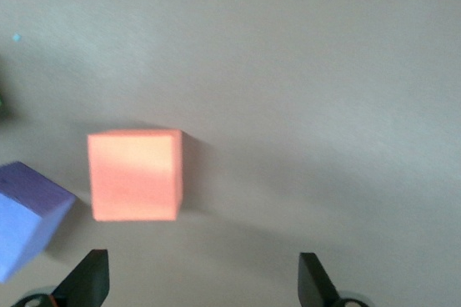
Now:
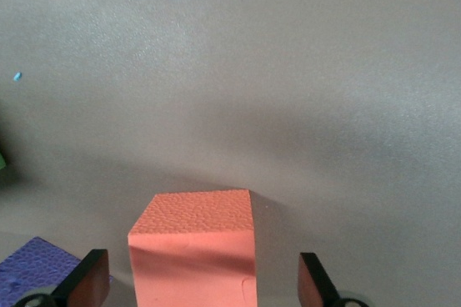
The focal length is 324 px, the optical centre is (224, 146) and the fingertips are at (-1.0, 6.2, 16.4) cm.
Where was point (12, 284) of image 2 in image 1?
[1, 180]
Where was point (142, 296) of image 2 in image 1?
[95, 183]
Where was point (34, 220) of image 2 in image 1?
[18, 148]
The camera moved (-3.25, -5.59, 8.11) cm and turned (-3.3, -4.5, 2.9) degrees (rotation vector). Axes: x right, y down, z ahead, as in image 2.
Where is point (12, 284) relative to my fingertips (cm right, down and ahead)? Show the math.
In image 1: (1, 180)
Lens distortion: small
Corrected for the turn = (1, 180) rotated by (3.3, 4.5, -2.9) degrees = (39, 170)
Shift in y = 170 - 284 = -114 px
Pixels from centre = 170 - 146 = 24 px
Depth = (focal length * move down - pixels from centre * move ahead) / shift = (324 * (-5.59) - 24 * 8.11) / (-114) = (-1811.16 - 194.64) / (-114) = -2005.8 / (-114) = 17.6 cm
Right of the camera: about -11.7 cm
Down from the camera: about 7.5 cm
Offset = (right, down, depth) - fingertips = (-11.7, 7.5, 17.6) - (-1.0, 6.2, 16.4) = (-10.7, 1.3, 1.2) cm
Would closing now pinch that exact spot? no
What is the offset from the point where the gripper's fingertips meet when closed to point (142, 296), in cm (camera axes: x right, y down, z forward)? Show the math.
In image 1: (95, 183)
Lens distortion: small
Corrected for the turn = (95, 183) rotated by (3.3, 4.5, -2.9) degrees = (126, 169)
Shift in y = 169 - 296 = -127 px
Pixels from centre = 169 - 146 = 23 px
Depth = (focal length * move down - pixels from centre * move ahead) / shift = (324 * (-5.59) - 23 * 8.11) / (-127) = (-1811.16 - 186.53) / (-127) = -1997.69 / (-127) = 15.7 cm
Right of the camera = (x - centre x) * depth / focal length = (142 - 224) * 15.7 / 324 = -4.0 cm
Down from the camera = (y - centre y) * depth / focal length = (296 - 146) * 15.7 / 324 = 7.3 cm
Offset = (right, down, depth) - fingertips = (-4.0, 7.3, 15.7) - (-1.0, 6.2, 16.4) = (-3.0, 1.1, -0.7) cm
Would closing now pinch that exact spot? maybe
